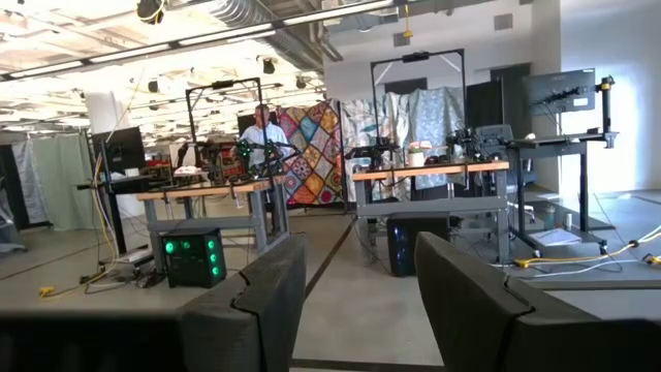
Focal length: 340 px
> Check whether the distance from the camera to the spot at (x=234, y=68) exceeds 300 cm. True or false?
True.
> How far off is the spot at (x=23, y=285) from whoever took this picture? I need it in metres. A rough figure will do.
Somewhere near 3.11 m.
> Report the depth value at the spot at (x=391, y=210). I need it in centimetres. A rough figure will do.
I'd say 279 cm.
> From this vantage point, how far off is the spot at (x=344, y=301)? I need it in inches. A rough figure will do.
Looks like 92 in.
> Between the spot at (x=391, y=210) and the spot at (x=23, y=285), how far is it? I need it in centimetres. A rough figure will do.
approx 350 cm
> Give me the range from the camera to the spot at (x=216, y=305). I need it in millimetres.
That's 61 mm.
